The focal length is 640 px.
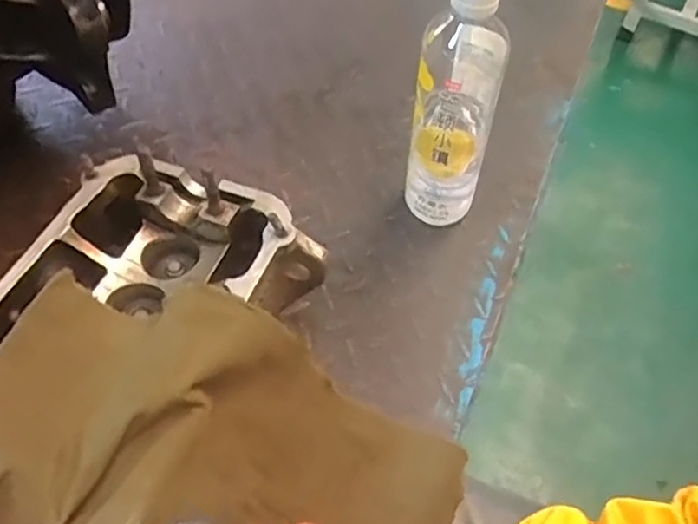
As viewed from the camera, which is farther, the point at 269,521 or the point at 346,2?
the point at 346,2

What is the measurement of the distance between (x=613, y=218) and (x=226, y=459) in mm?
1369

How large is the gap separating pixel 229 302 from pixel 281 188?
26.3 centimetres

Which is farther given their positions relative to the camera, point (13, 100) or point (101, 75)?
point (13, 100)

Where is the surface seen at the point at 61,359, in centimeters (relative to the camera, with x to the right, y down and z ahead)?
(-13.8, 4.7, 31.9)

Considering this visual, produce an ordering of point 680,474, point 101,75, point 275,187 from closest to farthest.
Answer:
1. point 101,75
2. point 275,187
3. point 680,474

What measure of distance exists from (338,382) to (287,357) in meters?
0.103

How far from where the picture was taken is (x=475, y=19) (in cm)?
41.4

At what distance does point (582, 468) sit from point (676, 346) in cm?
35.4

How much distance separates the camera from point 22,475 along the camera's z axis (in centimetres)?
26.7

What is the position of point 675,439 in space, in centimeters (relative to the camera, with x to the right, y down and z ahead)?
(60.7, 33.0, 115.0)

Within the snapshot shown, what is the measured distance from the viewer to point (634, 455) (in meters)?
1.125

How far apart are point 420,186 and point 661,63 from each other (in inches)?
64.59

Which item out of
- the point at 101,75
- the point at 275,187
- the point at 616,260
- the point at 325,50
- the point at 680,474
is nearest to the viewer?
the point at 101,75

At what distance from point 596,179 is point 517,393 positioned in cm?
63.5

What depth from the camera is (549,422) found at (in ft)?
4.017

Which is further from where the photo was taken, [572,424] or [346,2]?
[572,424]

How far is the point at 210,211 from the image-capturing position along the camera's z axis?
0.394 meters

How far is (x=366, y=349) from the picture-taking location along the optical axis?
1.606 feet

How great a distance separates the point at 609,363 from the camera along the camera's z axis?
4.115 ft

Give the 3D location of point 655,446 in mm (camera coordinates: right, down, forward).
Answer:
(563, 339, 1139)

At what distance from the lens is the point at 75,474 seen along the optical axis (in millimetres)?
287

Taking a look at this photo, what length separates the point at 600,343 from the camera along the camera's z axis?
4.178ft
